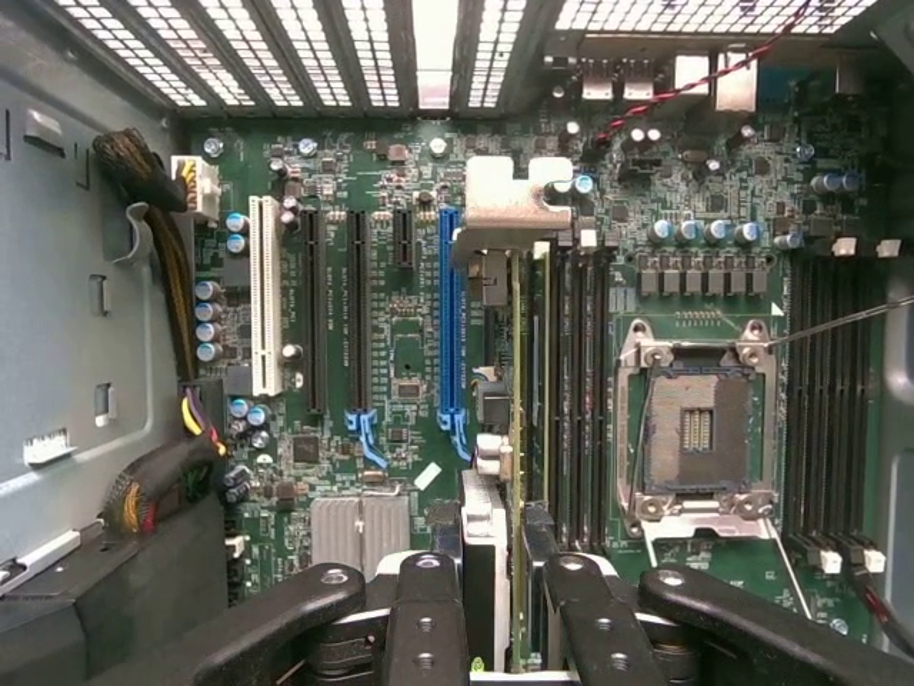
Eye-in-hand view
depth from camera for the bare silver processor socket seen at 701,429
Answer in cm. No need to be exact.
26 cm
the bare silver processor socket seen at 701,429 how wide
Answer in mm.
78 mm
